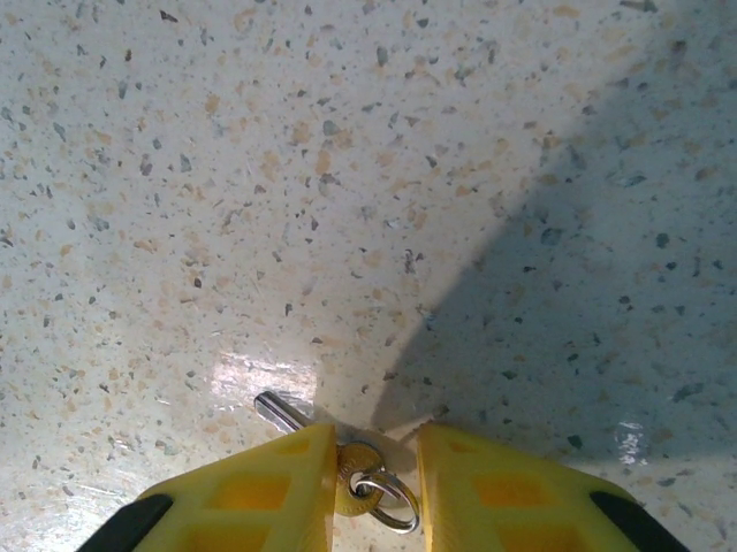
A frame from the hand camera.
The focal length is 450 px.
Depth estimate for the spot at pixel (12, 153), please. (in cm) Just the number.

10.5

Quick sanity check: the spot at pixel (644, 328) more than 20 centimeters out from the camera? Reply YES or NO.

NO

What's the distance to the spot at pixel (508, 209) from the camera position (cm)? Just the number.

8.1

